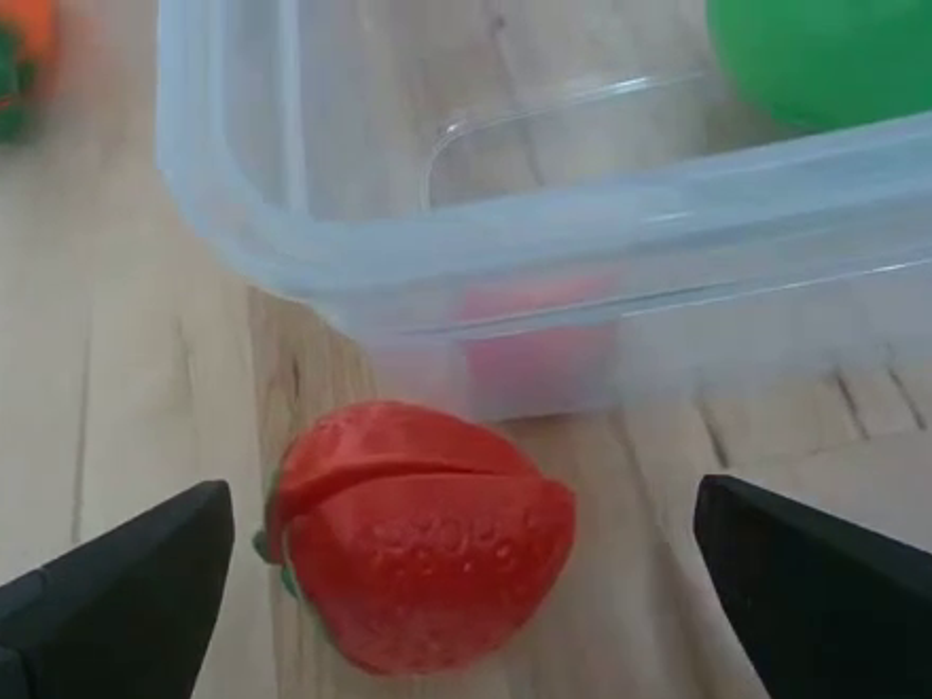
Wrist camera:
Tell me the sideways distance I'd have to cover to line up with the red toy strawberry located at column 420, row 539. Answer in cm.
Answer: 0.8 centimeters to the left
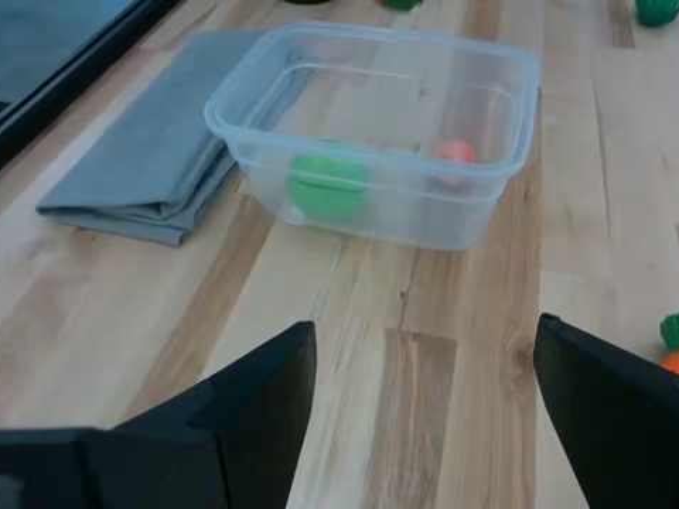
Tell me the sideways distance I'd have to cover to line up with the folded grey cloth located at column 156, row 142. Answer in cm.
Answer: 18.0 centimeters to the left
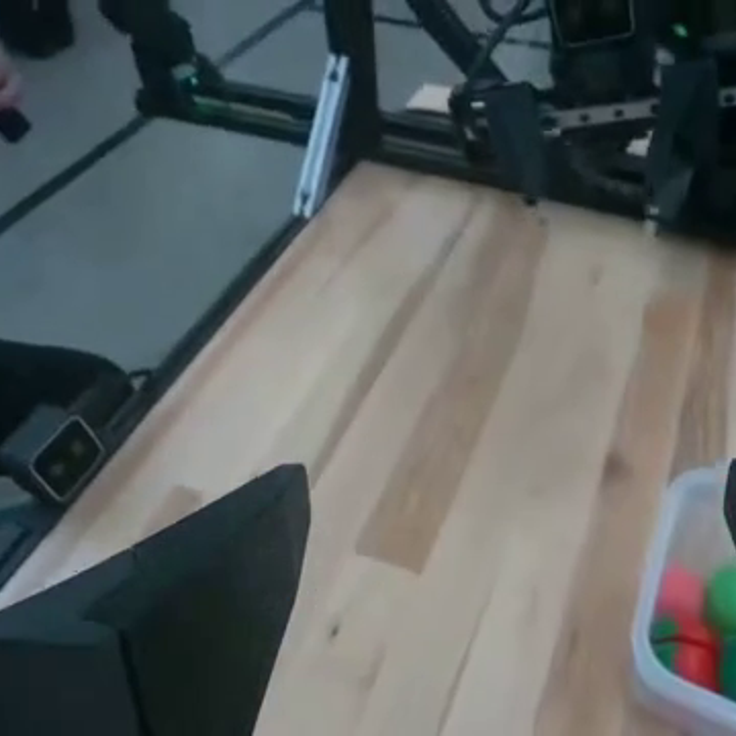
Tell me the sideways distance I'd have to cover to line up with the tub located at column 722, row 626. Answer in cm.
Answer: 13.0 centimeters to the right
